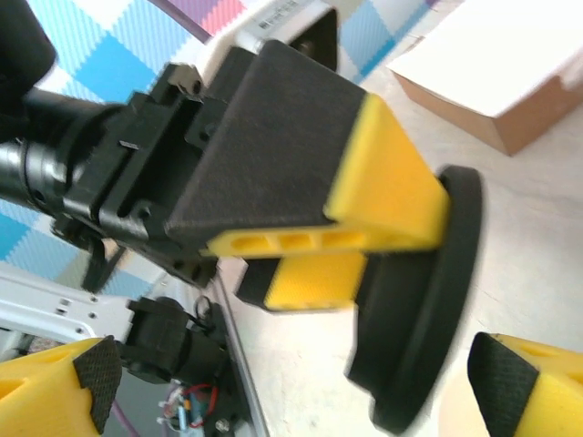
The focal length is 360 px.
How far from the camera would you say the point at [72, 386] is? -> approx. 75 mm
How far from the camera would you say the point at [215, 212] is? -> approx. 77 mm
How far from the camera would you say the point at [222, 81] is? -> approx. 99 mm
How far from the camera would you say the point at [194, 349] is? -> approx. 438 mm
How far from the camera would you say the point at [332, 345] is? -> approx. 385 mm
